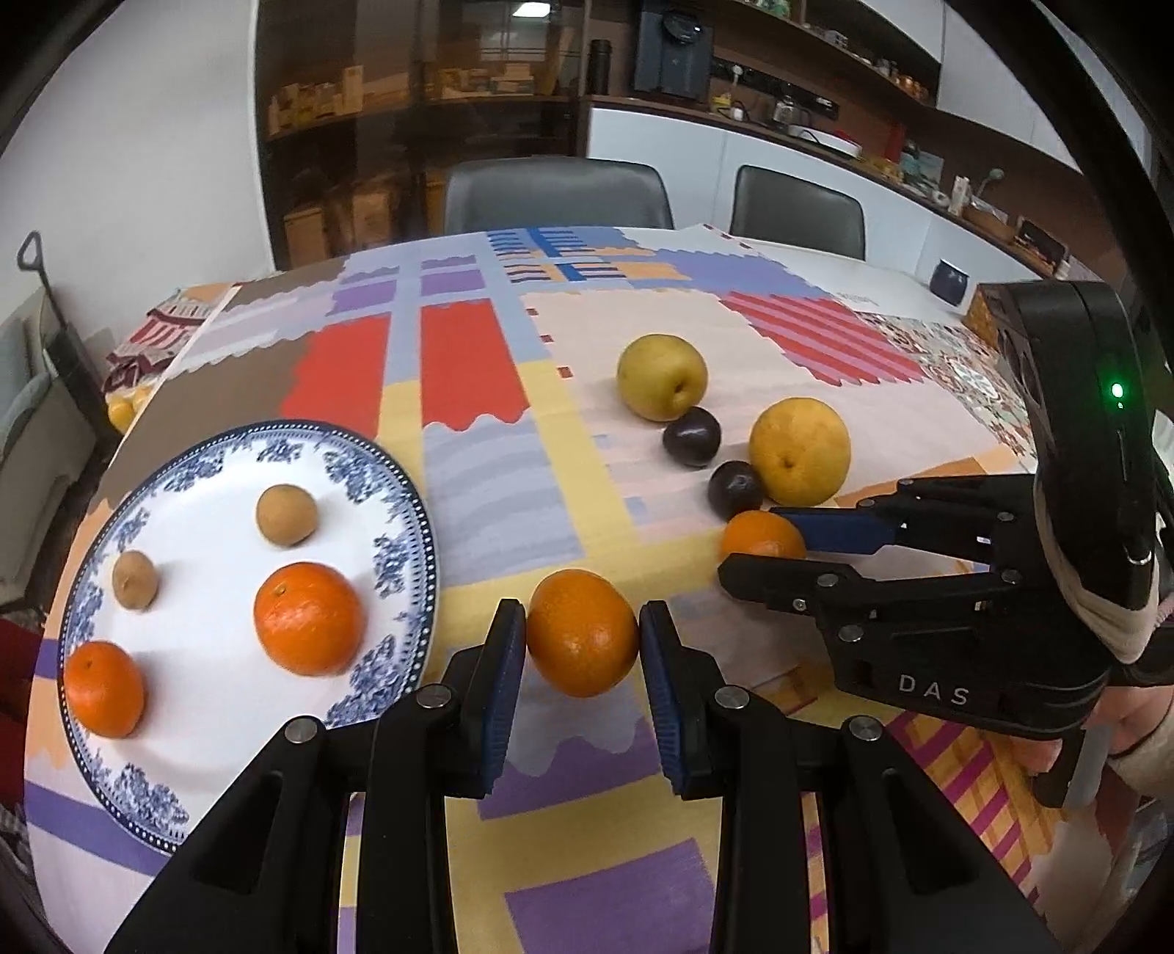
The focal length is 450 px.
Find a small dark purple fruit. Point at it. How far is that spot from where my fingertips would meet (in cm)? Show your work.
Where the fingertips would meet: at (581, 617), depth: about 13.1 cm
Small dark purple fruit: at (690, 439), depth: about 20.3 cm
Forward = object depth - fingertip depth = 20.3 - 13.1 = 7.2 cm
Right of the fingertips: about 5.0 cm
Down from the fingertips: about -6.3 cm
Straight-line distance = sqrt(forward^2 + right^2 + down^2) = sqrt(7.2^2 + 5.0^2 + (-6.3)^2) = 10.8 cm
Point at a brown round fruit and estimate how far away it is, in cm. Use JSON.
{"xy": [287, 511], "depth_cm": 15.4}
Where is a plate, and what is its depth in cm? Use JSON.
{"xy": [218, 697], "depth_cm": 11.3}
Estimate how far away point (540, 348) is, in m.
0.29
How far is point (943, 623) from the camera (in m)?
0.09
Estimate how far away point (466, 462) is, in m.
0.21
